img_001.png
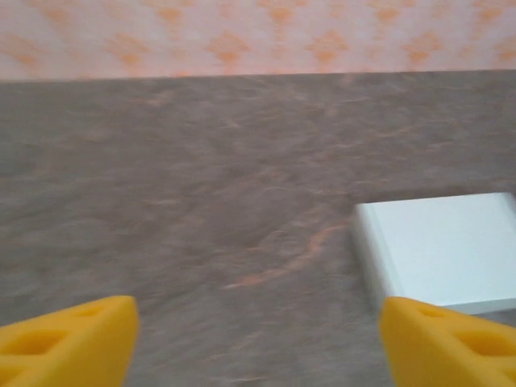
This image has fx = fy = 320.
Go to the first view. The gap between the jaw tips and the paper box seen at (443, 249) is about 25.7 cm.
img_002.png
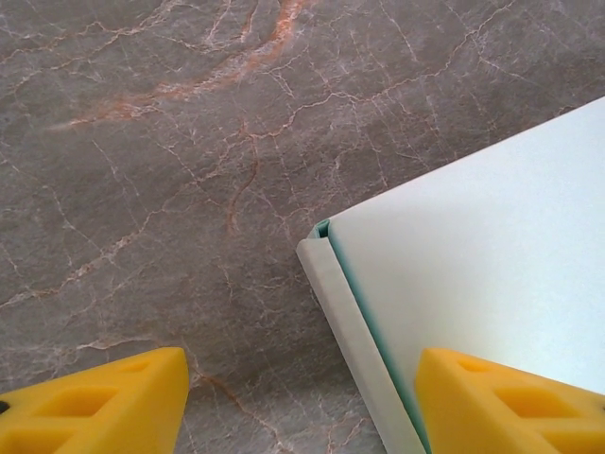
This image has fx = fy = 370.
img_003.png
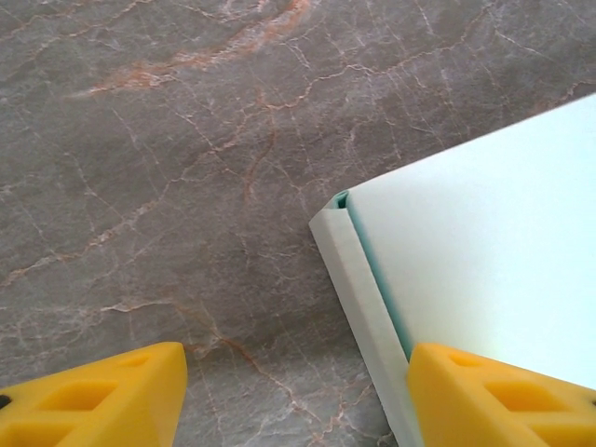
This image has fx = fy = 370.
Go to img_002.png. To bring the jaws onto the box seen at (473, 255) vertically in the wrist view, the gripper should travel 1.9 cm up.
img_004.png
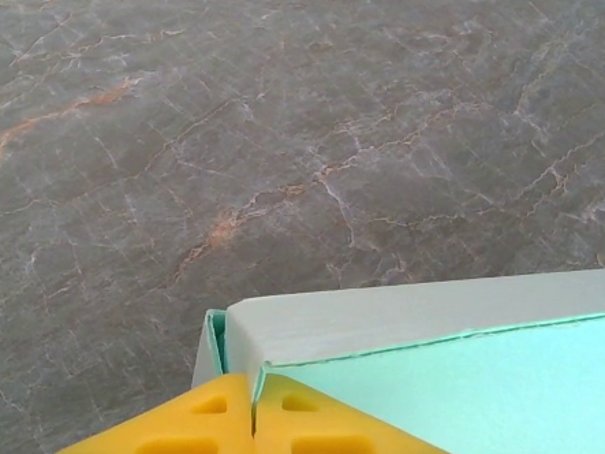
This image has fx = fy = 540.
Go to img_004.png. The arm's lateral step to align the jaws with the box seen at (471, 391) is 4.2 cm to the right.
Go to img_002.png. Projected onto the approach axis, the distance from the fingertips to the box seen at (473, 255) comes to 2.3 cm.
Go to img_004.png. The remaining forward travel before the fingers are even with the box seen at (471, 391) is 0.8 cm.
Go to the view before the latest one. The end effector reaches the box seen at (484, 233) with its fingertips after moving 5.3 cm to the right, 2.5 cm up and 2.4 cm forward.
